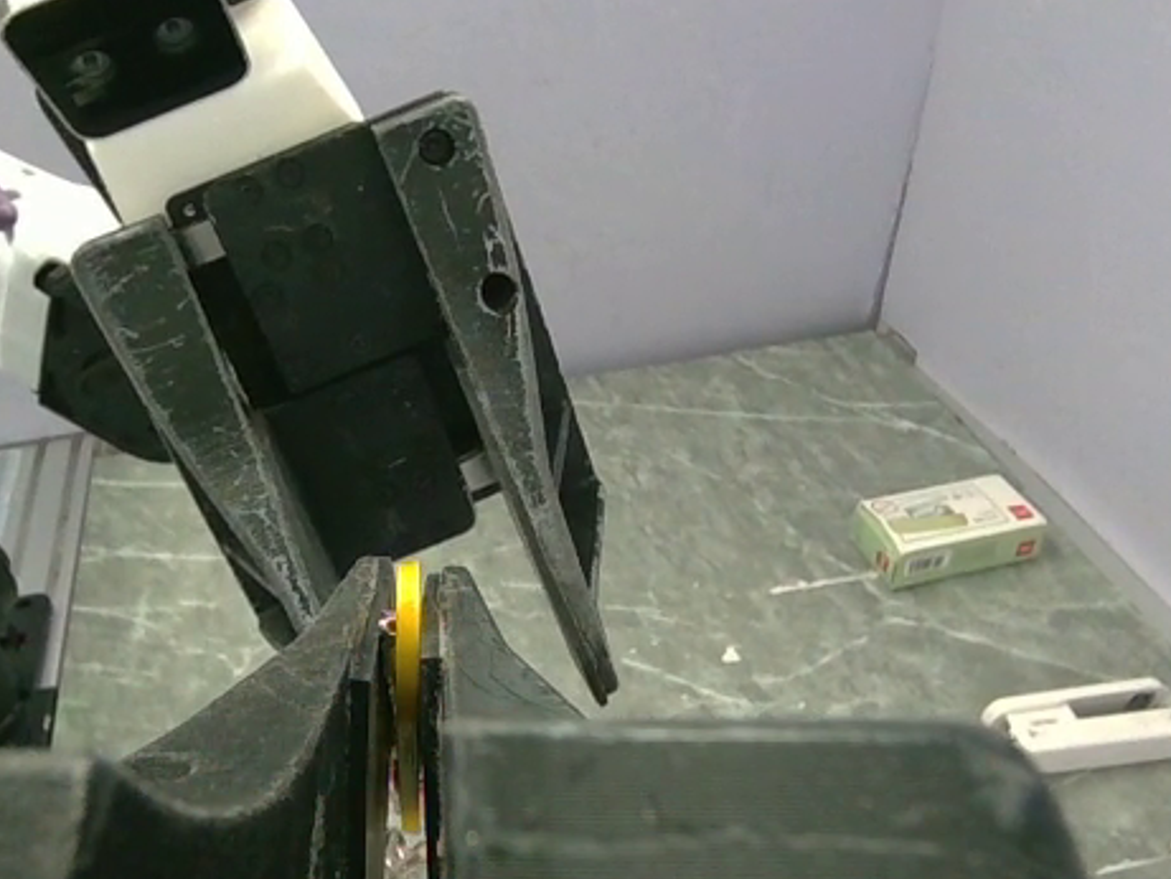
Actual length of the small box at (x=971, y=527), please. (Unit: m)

0.120 m.

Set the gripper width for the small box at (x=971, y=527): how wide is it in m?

0.059 m.

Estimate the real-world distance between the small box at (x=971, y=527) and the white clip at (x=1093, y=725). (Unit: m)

0.153 m.

